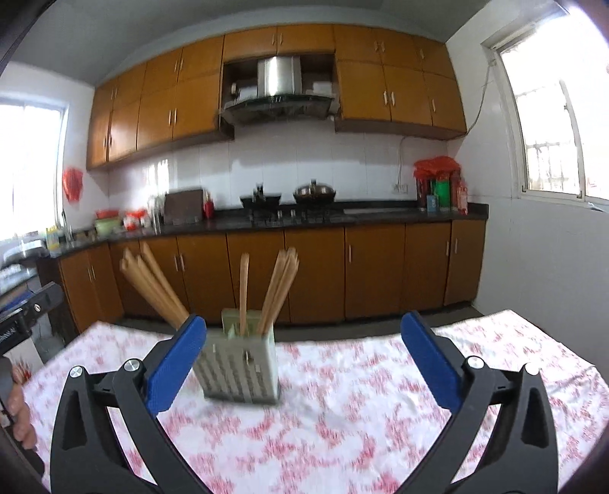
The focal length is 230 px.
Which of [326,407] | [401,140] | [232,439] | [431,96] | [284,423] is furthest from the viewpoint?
[401,140]

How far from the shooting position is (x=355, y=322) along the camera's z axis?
5.447ft

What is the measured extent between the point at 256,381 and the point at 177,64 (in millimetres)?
2321

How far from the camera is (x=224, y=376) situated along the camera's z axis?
29.1 centimetres

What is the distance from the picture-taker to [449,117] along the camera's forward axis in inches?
57.28

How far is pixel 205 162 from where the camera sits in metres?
1.918

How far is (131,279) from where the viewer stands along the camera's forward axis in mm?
226

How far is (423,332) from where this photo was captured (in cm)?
8.8

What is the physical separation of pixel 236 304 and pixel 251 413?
1.354 metres

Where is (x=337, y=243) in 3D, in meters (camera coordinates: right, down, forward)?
(0.212, -0.022, 1.479)

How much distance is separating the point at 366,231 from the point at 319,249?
32.1 cm

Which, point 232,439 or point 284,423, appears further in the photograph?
point 284,423

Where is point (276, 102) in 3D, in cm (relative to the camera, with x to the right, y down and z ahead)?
(-19.2, -99.9, 140.3)

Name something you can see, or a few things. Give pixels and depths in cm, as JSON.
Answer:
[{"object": "table", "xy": [343, 437], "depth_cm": 23.9}]

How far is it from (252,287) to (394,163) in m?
1.585

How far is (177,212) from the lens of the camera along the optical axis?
1925mm

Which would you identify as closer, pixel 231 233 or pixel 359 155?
pixel 231 233

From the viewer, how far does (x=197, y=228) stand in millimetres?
1526
